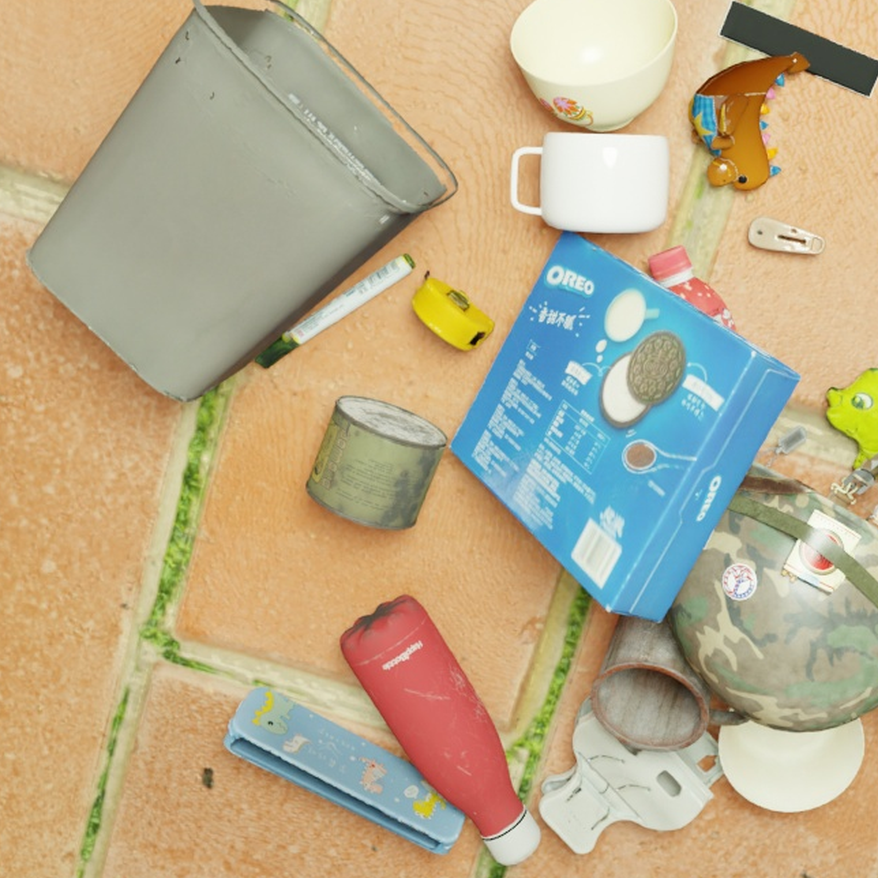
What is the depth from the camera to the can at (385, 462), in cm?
96.0
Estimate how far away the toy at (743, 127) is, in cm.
93.0
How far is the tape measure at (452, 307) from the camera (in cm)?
95.2
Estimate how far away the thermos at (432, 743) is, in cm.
101.3
